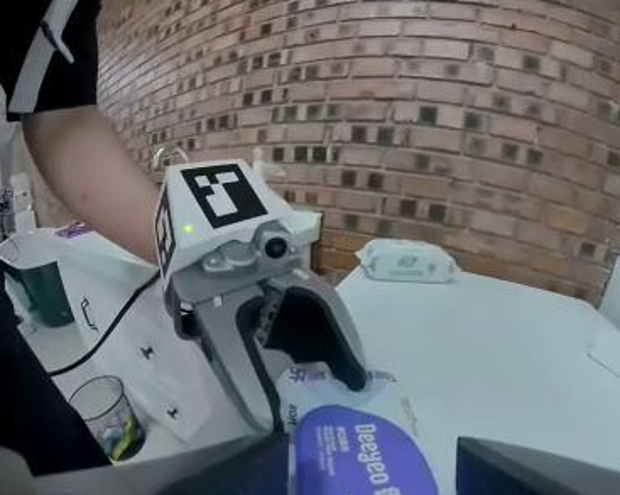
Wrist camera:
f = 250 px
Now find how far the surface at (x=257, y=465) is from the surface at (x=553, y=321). Around 529 millimetres
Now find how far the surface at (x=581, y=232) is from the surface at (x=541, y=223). Around 115 millimetres
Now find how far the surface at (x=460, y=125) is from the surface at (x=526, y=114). Around 165 millimetres
